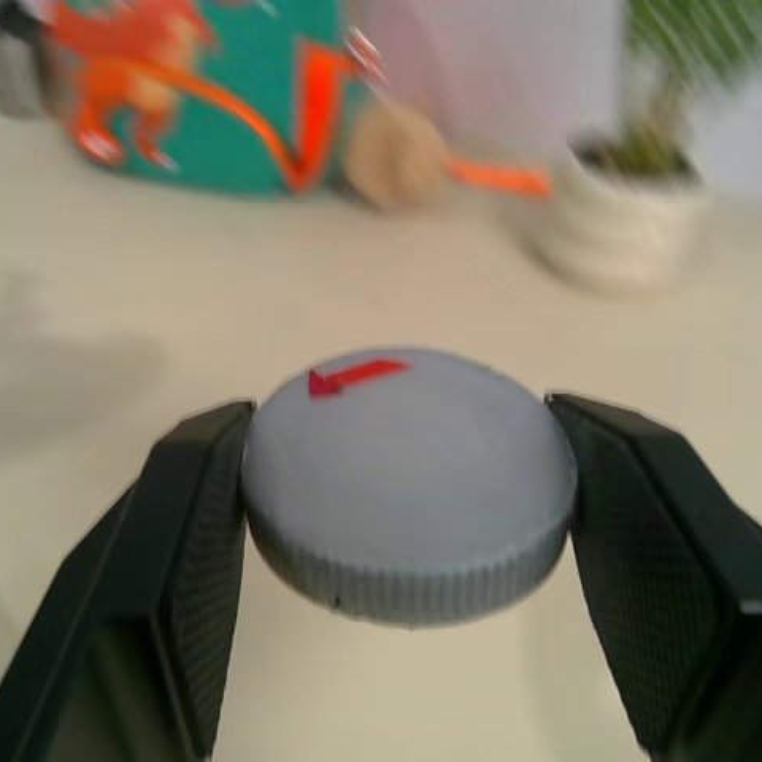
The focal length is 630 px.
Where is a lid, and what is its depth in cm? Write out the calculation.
Location: (407, 481)
Edge pixels: (240, 468), (574, 505)
Size in pixels = sqrt((574 - 240)^2 + (505 - 468)^2) = 336 px
Real size: about 4.6 cm
Distance from the camera = focal length * real size / size in pixels = 630 * 4.6 / 336 = 8.6 cm
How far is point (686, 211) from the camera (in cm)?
38.5
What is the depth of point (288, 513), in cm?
8.1
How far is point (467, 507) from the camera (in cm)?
8.1
